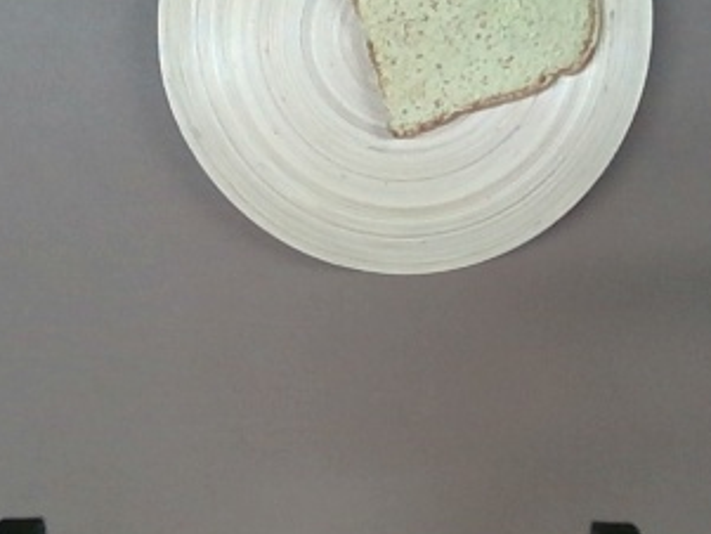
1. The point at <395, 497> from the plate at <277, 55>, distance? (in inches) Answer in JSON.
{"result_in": 12.6}
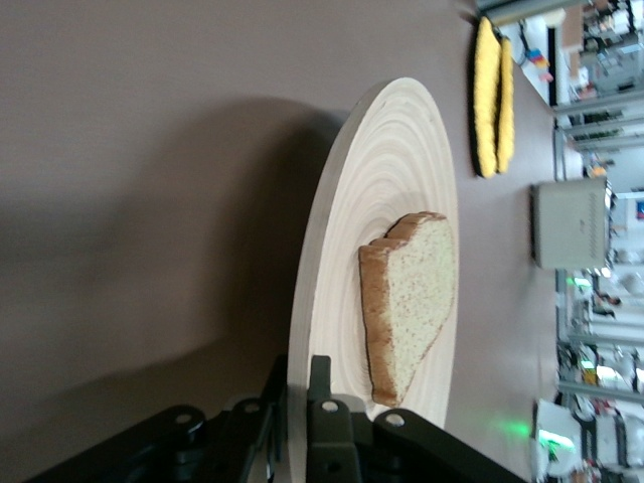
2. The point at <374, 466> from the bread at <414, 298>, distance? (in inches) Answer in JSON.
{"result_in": 6.2}
